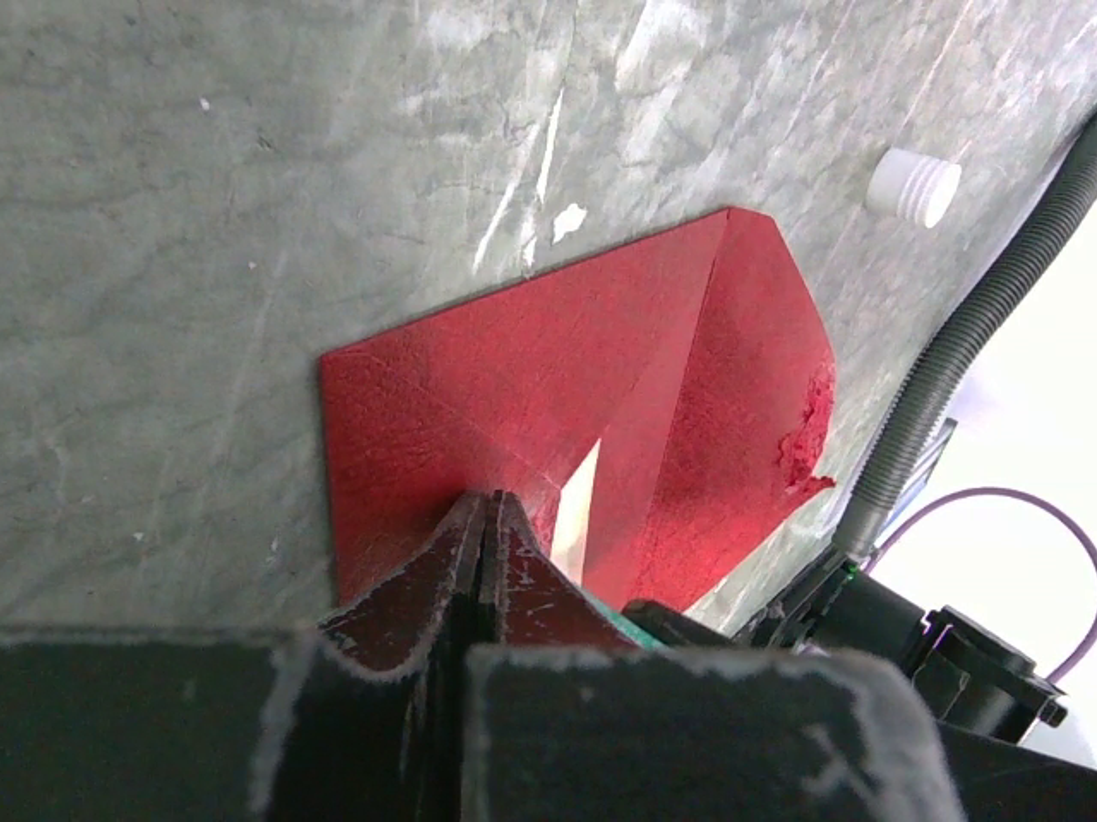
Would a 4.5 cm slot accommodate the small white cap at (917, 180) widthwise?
Yes.

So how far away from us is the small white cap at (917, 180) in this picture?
225 mm.

